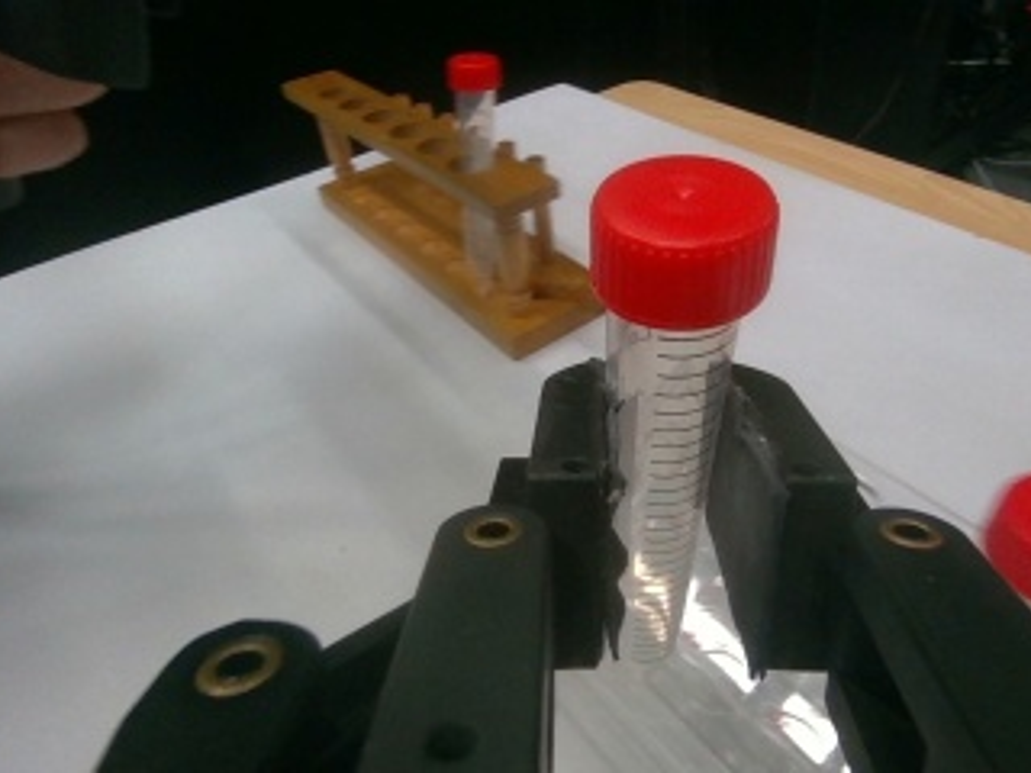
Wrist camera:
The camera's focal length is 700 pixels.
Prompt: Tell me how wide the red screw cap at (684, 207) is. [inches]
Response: My estimate is 0.6 in.

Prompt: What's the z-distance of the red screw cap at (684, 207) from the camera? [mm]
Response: 63 mm from the camera.

